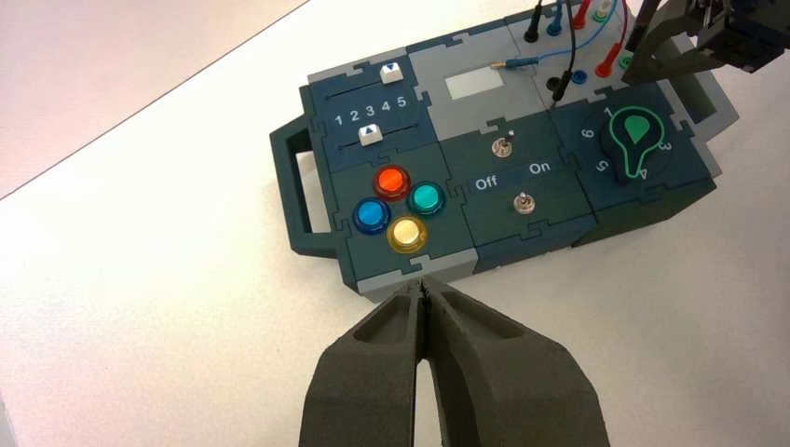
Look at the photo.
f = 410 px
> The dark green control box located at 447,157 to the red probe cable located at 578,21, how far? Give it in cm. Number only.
18.3
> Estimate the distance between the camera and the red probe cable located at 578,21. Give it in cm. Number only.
37.2
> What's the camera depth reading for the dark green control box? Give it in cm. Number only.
34.7
